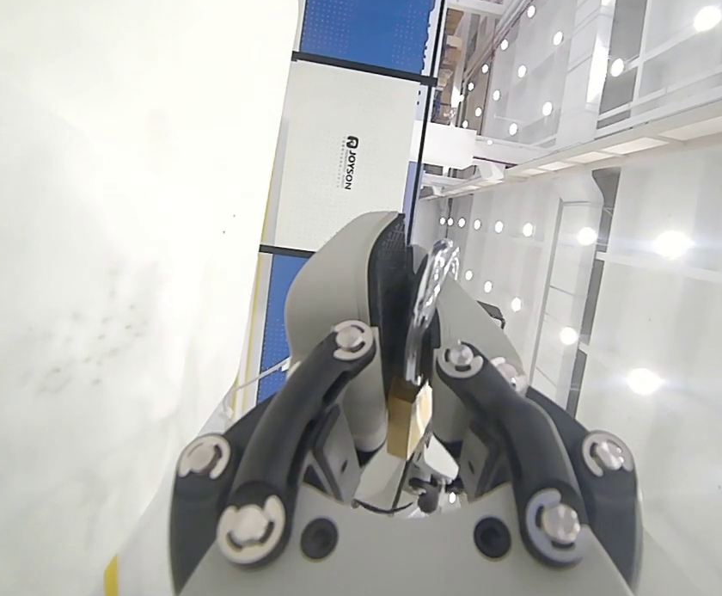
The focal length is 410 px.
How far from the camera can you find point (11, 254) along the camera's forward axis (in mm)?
192

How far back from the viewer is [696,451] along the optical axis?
5.730 metres

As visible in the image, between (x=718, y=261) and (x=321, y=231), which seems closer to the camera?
(x=321, y=231)

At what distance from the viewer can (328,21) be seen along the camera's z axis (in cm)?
276.4

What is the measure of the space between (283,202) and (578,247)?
7233 millimetres

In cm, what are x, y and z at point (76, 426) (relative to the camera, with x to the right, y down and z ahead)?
(-17.1, 7.7, 27.2)

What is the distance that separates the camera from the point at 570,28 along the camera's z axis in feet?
24.350

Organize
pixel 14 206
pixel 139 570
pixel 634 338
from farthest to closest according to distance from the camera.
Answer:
pixel 634 338 → pixel 139 570 → pixel 14 206

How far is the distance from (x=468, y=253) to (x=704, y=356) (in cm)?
607.6

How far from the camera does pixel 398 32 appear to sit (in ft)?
9.012

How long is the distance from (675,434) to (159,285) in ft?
26.326

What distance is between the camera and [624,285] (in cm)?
717.4

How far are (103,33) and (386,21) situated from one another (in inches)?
123.48

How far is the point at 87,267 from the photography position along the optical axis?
247 mm

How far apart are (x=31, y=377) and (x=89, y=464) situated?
0.105 meters

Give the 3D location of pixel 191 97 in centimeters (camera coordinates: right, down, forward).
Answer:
(-13.4, -15.7, 32.3)

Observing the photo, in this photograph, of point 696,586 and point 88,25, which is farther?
point 696,586

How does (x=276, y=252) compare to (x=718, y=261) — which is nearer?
(x=276, y=252)

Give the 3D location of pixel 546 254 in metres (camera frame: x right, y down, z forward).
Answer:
(4.137, -0.938, 8.744)

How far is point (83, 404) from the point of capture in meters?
0.274

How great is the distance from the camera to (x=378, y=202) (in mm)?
3067

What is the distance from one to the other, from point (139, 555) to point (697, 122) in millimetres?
7307

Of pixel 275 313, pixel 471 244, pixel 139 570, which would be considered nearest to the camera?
pixel 139 570
